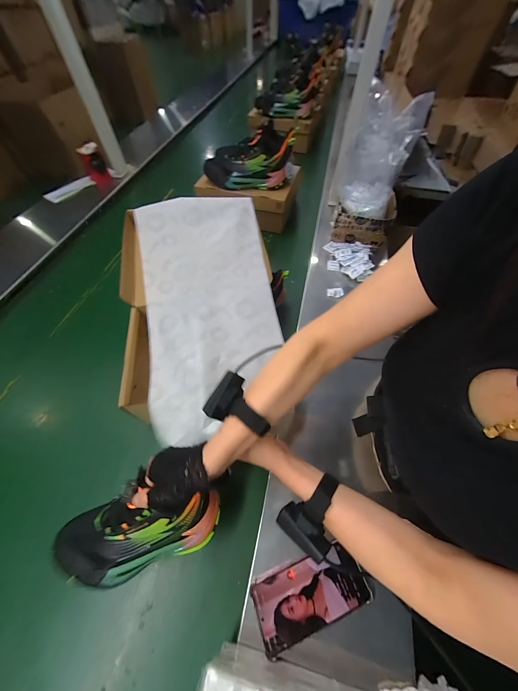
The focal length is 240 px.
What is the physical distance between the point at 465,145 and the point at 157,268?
135.2 centimetres

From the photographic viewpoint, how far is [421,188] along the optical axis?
984 millimetres

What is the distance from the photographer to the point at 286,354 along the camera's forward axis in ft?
0.992

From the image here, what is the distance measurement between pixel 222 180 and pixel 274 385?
2.511 feet

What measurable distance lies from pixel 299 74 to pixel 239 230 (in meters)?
1.064

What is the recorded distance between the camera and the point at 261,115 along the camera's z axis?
1141 mm

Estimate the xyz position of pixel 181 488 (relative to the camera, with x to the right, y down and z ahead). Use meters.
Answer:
(-0.093, 0.172, 0.290)

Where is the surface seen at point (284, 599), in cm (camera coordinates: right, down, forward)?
(3.7, 36.5, 34.9)

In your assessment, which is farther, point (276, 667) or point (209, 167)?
point (209, 167)

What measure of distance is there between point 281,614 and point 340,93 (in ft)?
8.733

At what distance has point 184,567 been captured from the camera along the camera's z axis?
1.315 ft

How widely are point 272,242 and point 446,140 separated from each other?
91.9 centimetres

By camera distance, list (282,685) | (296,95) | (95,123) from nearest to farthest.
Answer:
(282,685)
(95,123)
(296,95)

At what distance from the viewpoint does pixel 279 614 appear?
13.40 inches

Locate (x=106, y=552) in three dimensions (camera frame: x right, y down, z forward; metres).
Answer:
(-0.207, 0.281, 0.329)

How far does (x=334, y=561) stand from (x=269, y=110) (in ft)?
5.166

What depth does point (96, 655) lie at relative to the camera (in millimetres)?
351

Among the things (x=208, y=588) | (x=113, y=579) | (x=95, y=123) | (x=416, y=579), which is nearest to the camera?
(x=416, y=579)

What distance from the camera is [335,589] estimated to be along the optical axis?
35.4cm

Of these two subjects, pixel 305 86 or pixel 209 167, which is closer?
pixel 209 167

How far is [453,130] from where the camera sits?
1.008 m

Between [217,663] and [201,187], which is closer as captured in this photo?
[217,663]

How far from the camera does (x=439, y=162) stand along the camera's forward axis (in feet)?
3.593
